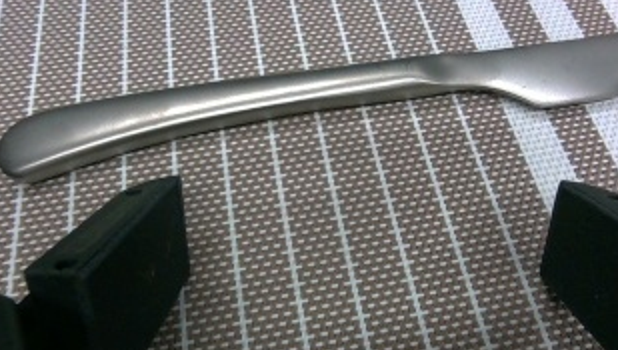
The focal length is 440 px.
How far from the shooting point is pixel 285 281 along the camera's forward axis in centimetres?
10.0

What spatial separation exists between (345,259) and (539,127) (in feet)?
0.212

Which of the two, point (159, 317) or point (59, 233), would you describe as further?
point (59, 233)

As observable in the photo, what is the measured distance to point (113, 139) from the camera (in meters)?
0.112

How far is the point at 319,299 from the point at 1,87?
0.109 meters

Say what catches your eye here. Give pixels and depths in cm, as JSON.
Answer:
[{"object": "striped mat", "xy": [333, 279], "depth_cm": 10.0}]

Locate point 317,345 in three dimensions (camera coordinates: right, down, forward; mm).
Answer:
(2, 37, 94)

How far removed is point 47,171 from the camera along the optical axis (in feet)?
0.362

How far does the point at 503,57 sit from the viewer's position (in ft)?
0.390

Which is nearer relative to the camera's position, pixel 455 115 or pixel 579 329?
pixel 579 329

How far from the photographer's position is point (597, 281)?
7.3 centimetres

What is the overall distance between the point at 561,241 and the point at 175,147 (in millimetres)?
94

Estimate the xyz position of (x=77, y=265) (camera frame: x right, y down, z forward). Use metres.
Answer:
(-0.032, 0.013, 0.061)

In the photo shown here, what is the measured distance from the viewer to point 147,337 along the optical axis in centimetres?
7.5

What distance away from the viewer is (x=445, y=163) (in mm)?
112

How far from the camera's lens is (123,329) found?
0.068 m

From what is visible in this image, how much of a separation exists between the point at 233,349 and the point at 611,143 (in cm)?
10.9
